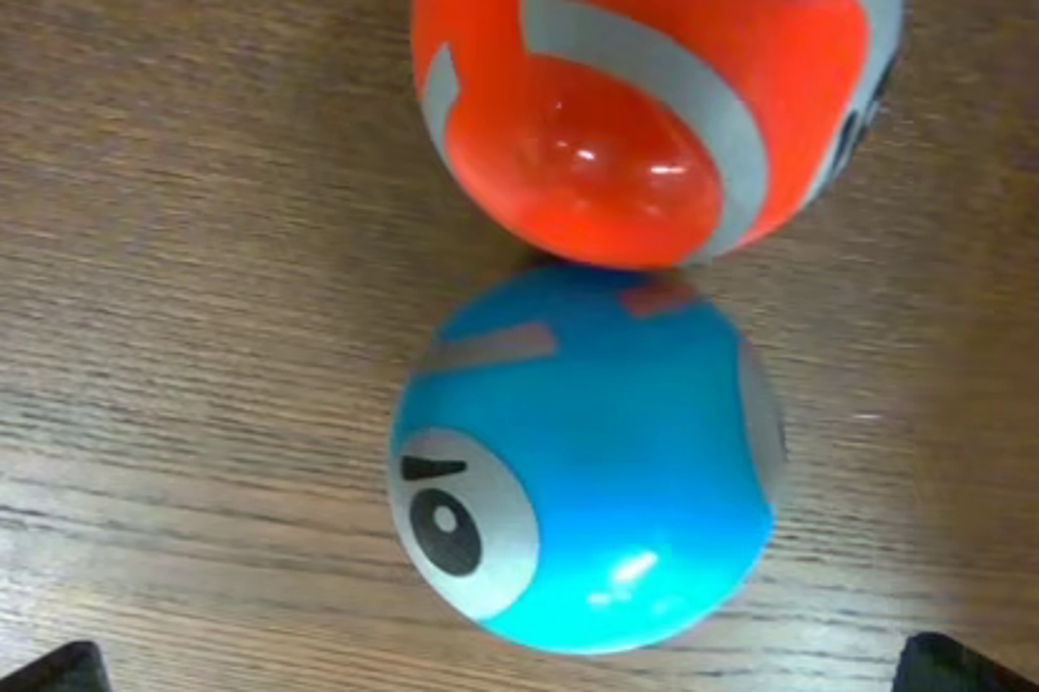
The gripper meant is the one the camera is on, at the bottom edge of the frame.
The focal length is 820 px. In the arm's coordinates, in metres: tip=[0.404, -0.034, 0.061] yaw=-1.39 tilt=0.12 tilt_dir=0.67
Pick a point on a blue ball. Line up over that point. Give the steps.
Blue ball: at (587, 446)
Spot straight below the gripper: (512, 608)
Gap right in the image ~ 0.009 m
Gap up in the image ~ 0.024 m
Image right, in the arm's axes = (cos(yaw), sin(yaw)) = (cos(-1.39), sin(-1.39)) = (0.180, -0.984)
Image up, in the arm's axes = (-sin(yaw), cos(yaw)) = (0.984, 0.180)
Move = gap right * image right + gap up * image up = 0.009 * (0.180, -0.984) + 0.024 * (0.984, 0.180) = (0.025, -0.005) m
New position = tip + move = (0.404, -0.034) + (0.025, -0.005) = (0.429, -0.039) m
Length of the move = sqrt(0.025**2 + (-0.005)**2) = 0.025 m
Lined up before moving (within 0.02 m)? 0.025 >= 0.02, so no
